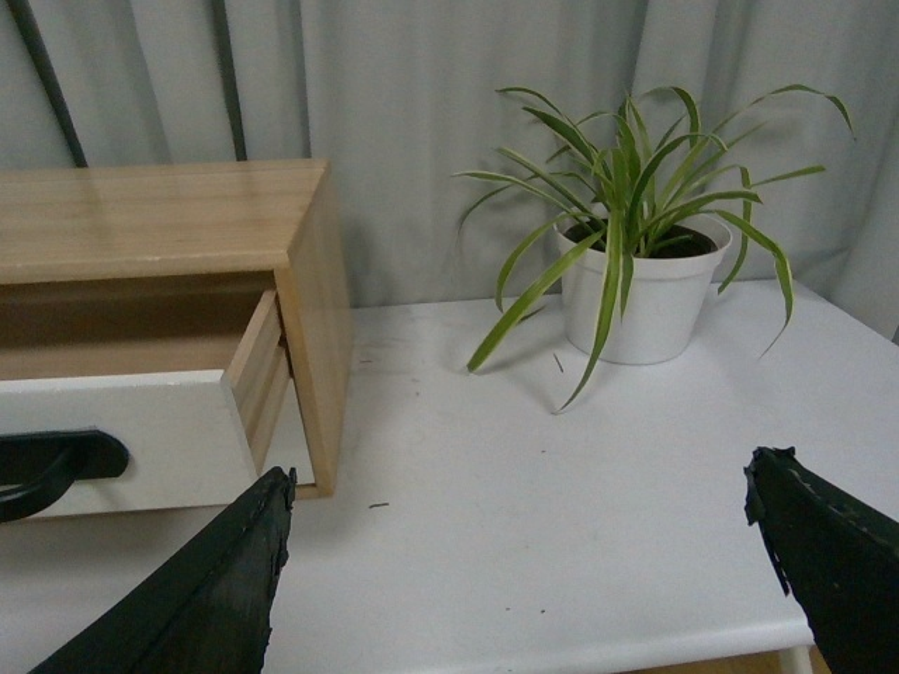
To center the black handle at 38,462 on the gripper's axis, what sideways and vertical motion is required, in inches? In the tool frame, pointing the fingers straight at the black handle at 38,462 calls for a shift of 7.7 inches left and 4.1 inches down.
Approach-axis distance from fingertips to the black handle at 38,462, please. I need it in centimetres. Along the tool axis, the black handle at 38,462 sits beyond the tool tip by 11.5 centimetres.
